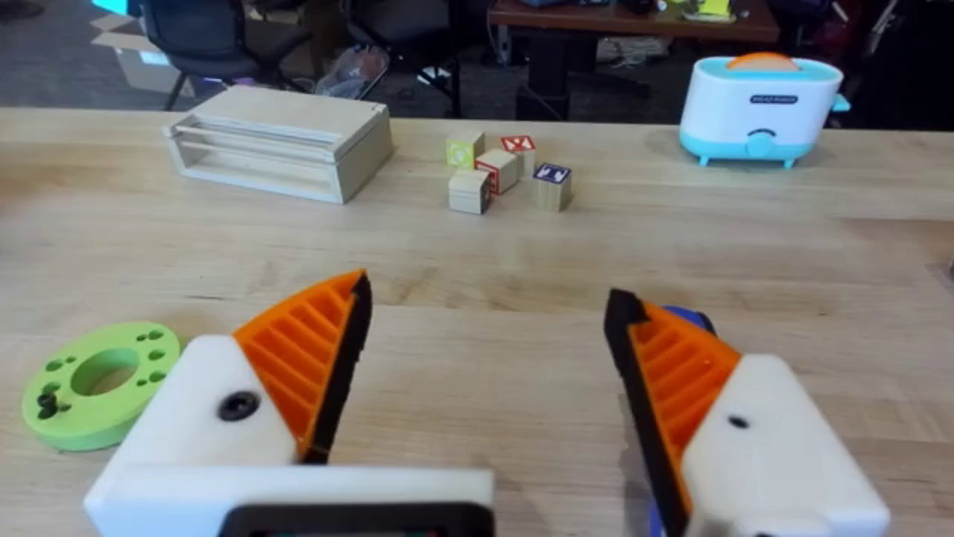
Looking at this photo, what's the depth of the wooden box seen at [280, 142]?
A: 52.3 centimeters B: 161.4 centimeters C: 91.9 centimeters D: 283.6 centimeters
Answer:
A
From this vantage point, how far off is the yellow-green disc seen at [91, 384]?
A: 24.5 centimeters B: 34.4 centimeters
Answer:
B
What's your best estimate of how long the wooden box seen at [280, 142] is?
A: 59.4 centimeters B: 20.9 centimeters C: 12.4 centimeters D: 35.2 centimeters
Answer:
B
Report the depth value at the blue toaster seen at [760, 109].
A: 25.8 centimeters B: 50.9 centimeters
Answer:
B
